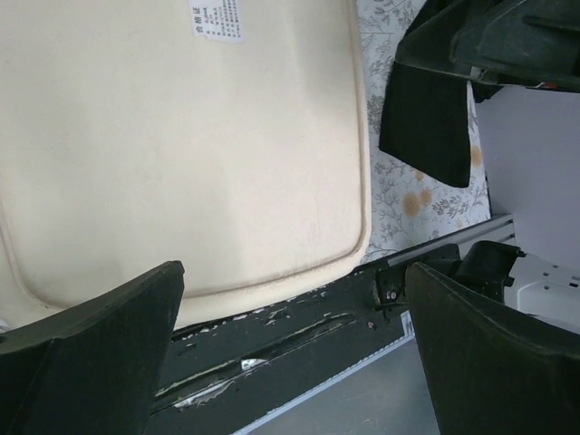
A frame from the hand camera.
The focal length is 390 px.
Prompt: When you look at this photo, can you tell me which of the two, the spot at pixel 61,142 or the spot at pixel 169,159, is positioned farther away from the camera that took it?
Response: The spot at pixel 169,159

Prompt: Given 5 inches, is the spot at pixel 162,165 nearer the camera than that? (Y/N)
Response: N

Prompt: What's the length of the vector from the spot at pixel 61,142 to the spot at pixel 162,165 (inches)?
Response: 1.8 inches

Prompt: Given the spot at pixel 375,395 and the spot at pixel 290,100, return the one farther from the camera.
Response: The spot at pixel 375,395

